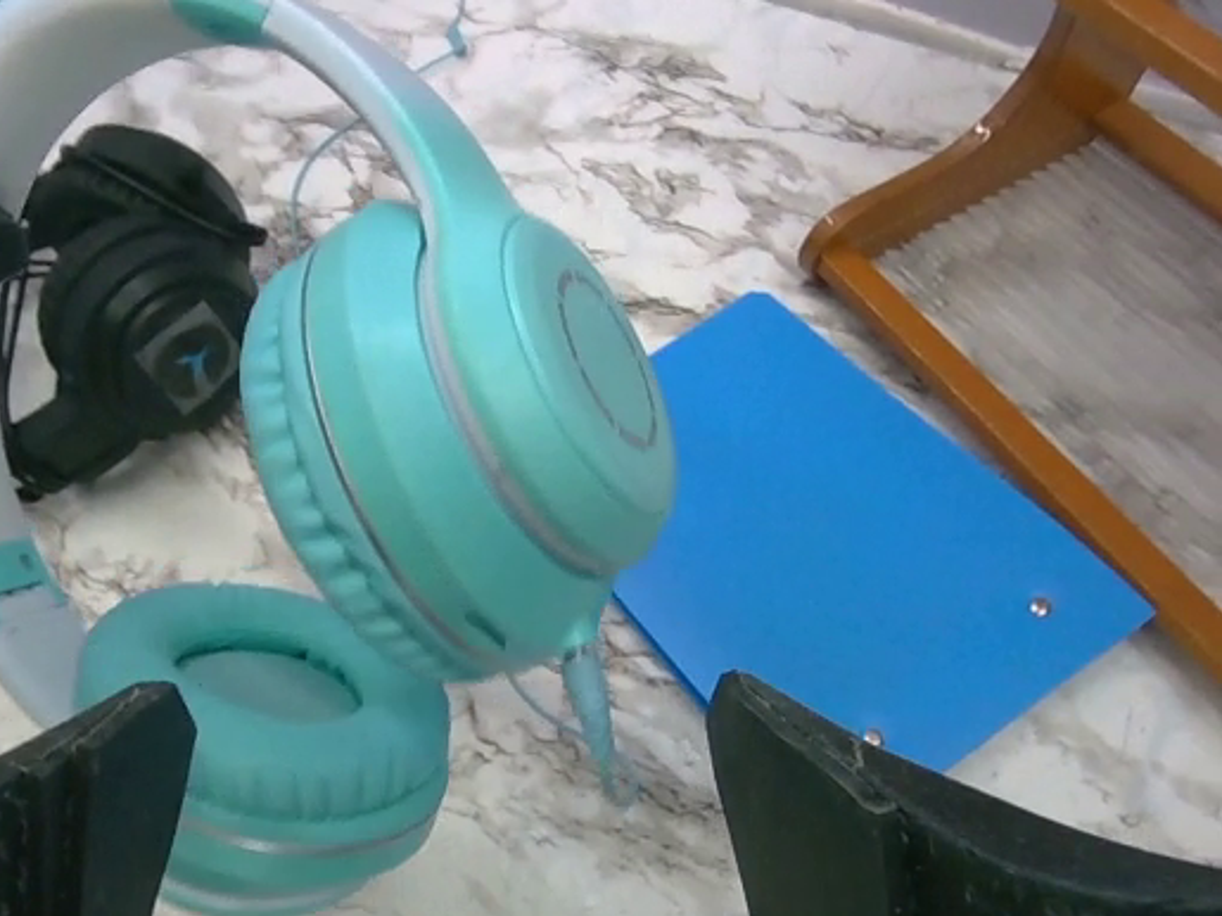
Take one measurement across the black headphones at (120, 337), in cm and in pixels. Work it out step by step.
True span ≈ 16.3 cm
Edges: (97, 475), (155, 133)
Apparent span = √((155 - 97)² + (475 - 133)²) = 347 px
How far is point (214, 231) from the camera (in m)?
0.428
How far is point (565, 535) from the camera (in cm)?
14.8
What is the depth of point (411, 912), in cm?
36.4
